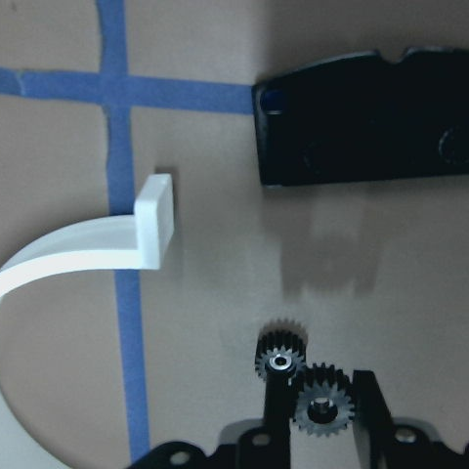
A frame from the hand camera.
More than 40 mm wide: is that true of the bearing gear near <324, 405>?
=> Nope.
